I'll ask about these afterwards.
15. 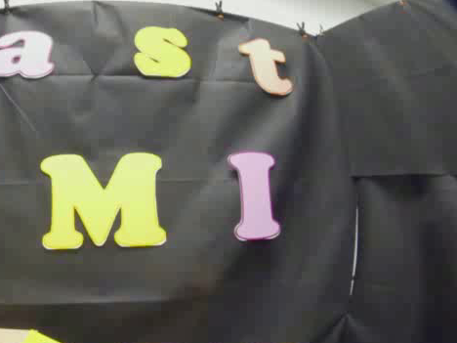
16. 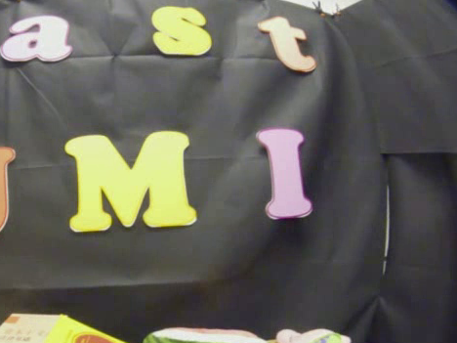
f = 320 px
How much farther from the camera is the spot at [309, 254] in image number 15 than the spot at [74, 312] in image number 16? 328mm.
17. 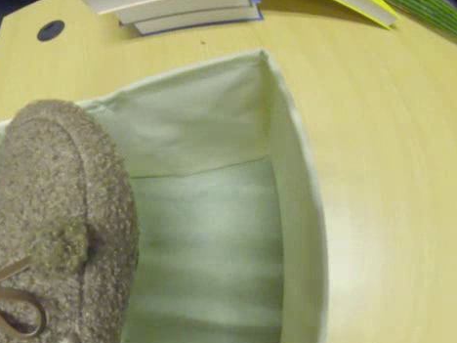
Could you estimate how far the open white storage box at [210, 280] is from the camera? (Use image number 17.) 286mm.
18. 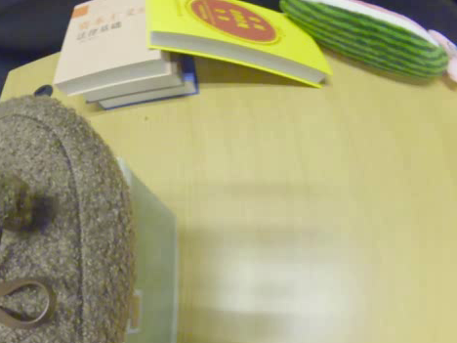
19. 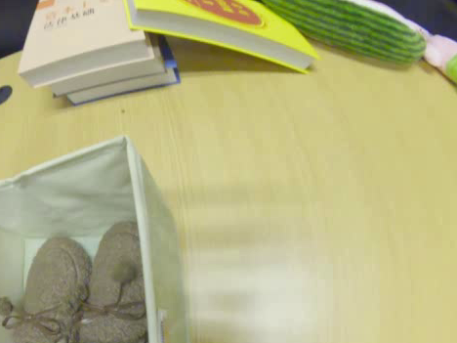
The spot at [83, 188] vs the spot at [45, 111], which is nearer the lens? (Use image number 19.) The spot at [83, 188].
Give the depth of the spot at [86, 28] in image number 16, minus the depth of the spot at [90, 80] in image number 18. 446mm.
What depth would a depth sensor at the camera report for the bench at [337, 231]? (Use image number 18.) 383mm.
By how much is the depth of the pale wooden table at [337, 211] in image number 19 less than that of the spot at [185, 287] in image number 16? 482mm.
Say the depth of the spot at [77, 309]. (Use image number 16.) 739mm.
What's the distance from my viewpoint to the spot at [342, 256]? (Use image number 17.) 288mm.
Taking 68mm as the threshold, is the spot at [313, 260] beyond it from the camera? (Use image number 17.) Yes.
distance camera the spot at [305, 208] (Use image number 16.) 1012mm.
